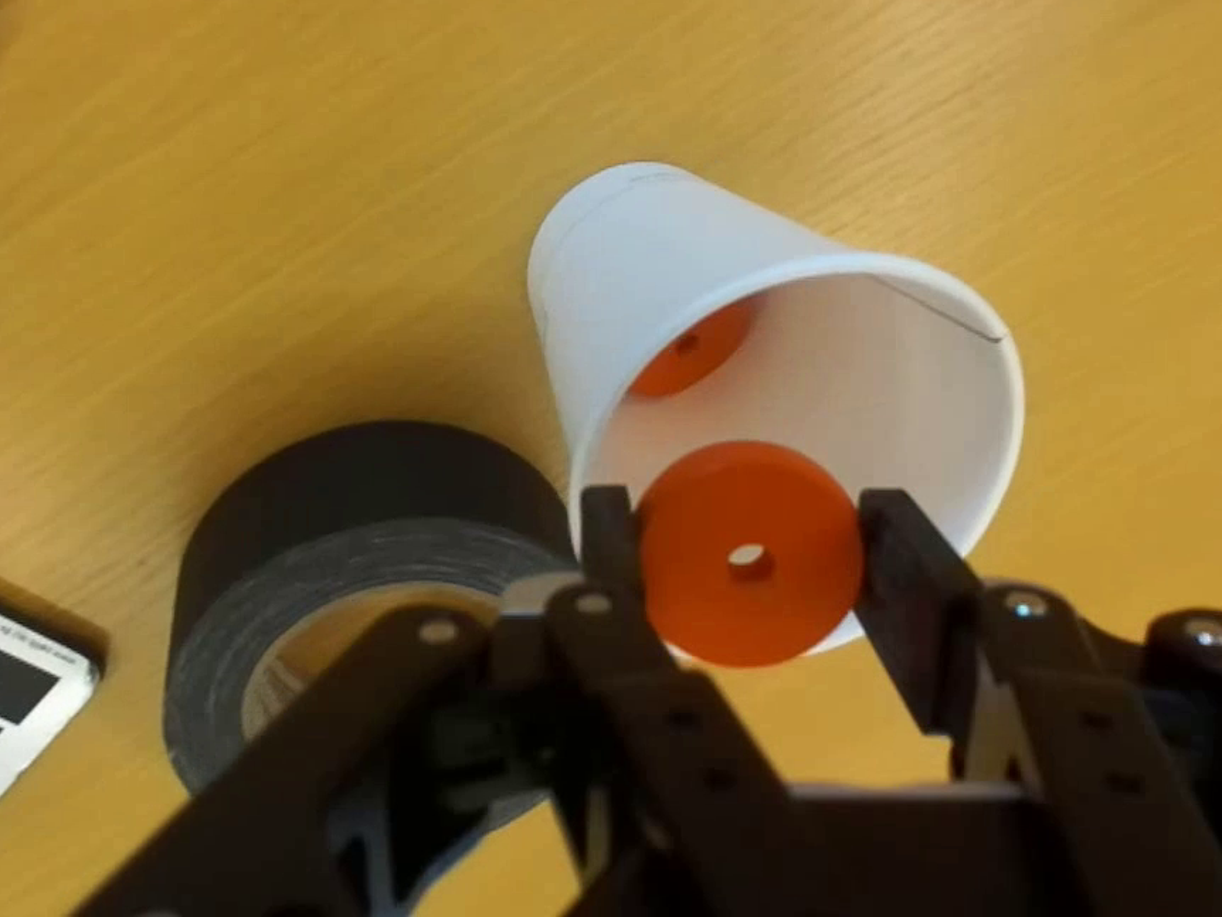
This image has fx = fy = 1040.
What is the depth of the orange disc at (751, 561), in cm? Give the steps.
True size: about 3.8 cm
Opposite edges: (737, 441), (764, 663)
Apparent size = sqrt((764 - 737)^2 + (663 - 441)^2) = 224 px
Distance from the camera = focal length * true size / apparent size = 1040 * 3.8 / 224 = 17.6 cm
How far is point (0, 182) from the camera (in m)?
0.235
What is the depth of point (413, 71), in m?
0.244
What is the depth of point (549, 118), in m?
0.258
